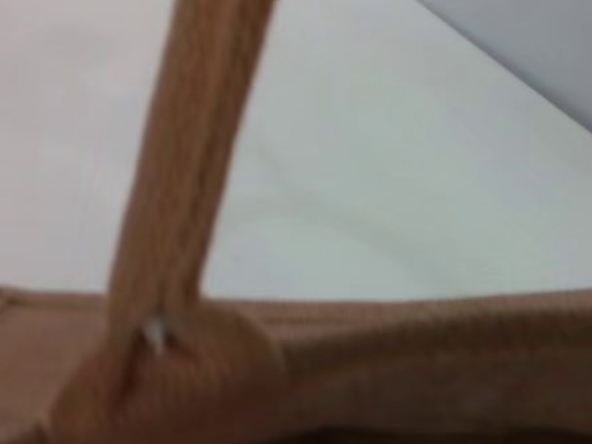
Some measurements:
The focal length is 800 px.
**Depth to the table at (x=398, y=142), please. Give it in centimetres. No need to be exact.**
48 centimetres

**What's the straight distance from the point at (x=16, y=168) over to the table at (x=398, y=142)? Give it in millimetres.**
217 millimetres

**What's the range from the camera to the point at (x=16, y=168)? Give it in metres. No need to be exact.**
0.45 metres

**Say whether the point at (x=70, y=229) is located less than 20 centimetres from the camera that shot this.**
no

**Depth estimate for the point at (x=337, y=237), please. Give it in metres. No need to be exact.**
0.41 metres

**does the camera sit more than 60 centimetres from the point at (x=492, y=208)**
no

